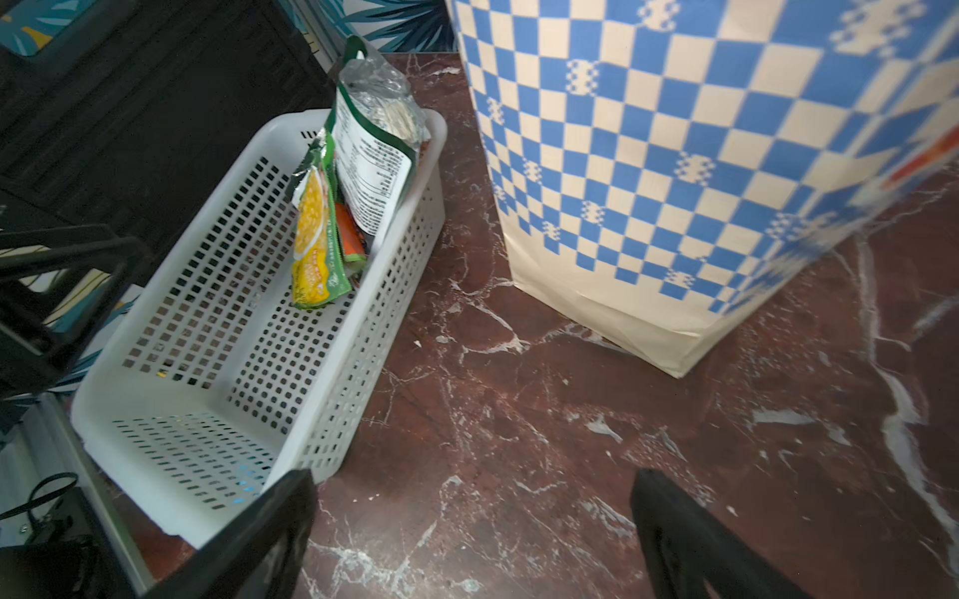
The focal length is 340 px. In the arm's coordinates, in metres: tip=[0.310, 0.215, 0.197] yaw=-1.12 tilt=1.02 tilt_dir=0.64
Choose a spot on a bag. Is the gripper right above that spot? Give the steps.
Bag: pixel (701, 136)
Where the gripper would land: (546, 497)
Error right in the image ≈ 0.083 m
Error up in the image ≈ 0.095 m
Image right, in the arm's axes = (cos(yaw), sin(yaw)) = (cos(-1.12), sin(-1.12)) = (0.436, -0.900)
Image up, in the arm's axes = (-sin(yaw), cos(yaw)) = (0.900, 0.436)
Move = error right * image right + error up * image up = 0.083 * (0.436, -0.900) + 0.095 * (0.900, 0.436) = (0.122, -0.033) m
New position = tip + move = (0.310, 0.215) + (0.122, -0.033) = (0.432, 0.182) m
Length of the move = sqrt(0.122^2 + (-0.033)^2) = 0.126 m
Lined up (within 0.02 m)? 0.126 >= 0.02, so no
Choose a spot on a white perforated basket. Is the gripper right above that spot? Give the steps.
White perforated basket: pixel (225, 392)
Where the gripper would land: (546, 497)
Error right in the image ≈ -0.350 m
Error up in the image ≈ 0.095 m
Image right, in the arm's axes = (cos(yaw), sin(yaw)) = (cos(-1.12), sin(-1.12)) = (0.436, -0.900)
Image up, in the arm's axes = (-sin(yaw), cos(yaw)) = (0.900, 0.436)
Move = error right * image right + error up * image up = -0.350 * (0.436, -0.900) + 0.095 * (0.900, 0.436) = (-0.067, 0.356) m
New position = tip + move = (0.310, 0.215) + (-0.067, 0.356) = (0.243, 0.571) m
Length of the move = sqrt((-0.067)^2 + 0.356^2) = 0.362 m
Lined up (within 0.02 m)? 0.362 >= 0.02, so no
